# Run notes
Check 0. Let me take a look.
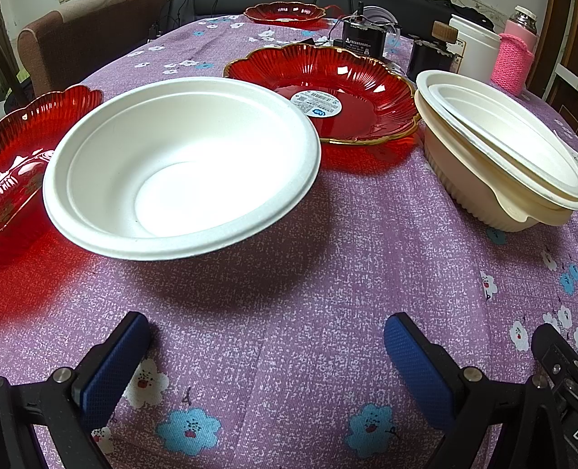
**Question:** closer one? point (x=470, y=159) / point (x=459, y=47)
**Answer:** point (x=470, y=159)

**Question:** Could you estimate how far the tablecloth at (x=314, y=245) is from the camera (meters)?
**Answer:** 0.138 meters

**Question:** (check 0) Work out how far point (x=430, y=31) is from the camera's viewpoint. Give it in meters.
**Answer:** 0.960 meters

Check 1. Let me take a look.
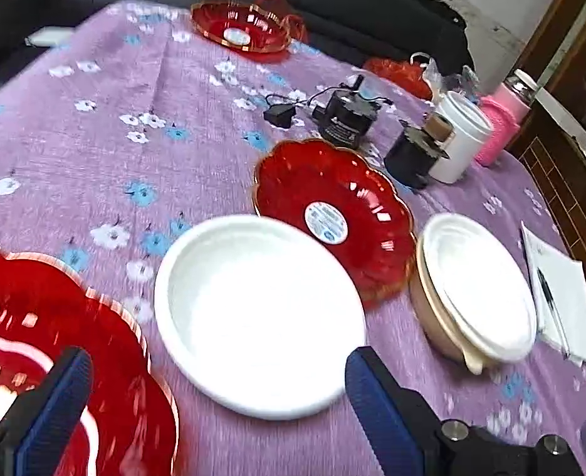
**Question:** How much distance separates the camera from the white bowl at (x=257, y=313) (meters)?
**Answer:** 0.249 meters

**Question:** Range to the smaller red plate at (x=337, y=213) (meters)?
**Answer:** 0.363 meters

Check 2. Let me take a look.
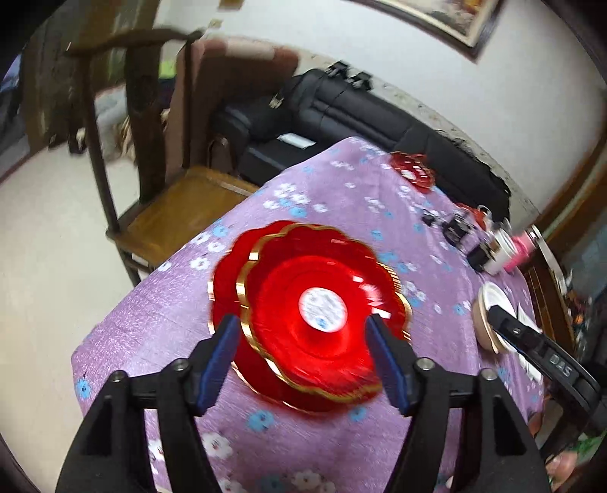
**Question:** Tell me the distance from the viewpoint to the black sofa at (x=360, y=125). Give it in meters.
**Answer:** 1.305 meters

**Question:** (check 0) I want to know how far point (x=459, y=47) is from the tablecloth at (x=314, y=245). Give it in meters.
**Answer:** 0.359 meters

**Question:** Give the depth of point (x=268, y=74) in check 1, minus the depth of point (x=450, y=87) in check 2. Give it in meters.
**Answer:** -0.578 meters

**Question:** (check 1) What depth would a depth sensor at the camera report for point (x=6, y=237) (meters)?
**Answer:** 0.210 meters

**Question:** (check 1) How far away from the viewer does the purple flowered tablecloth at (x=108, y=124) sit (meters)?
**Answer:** 0.318 meters

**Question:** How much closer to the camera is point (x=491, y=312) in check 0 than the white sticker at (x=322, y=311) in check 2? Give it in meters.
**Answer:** 0.090 meters

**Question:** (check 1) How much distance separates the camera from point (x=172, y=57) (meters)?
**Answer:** 0.446 meters

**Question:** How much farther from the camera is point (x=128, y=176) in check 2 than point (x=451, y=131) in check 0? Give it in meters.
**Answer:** 1.132 meters

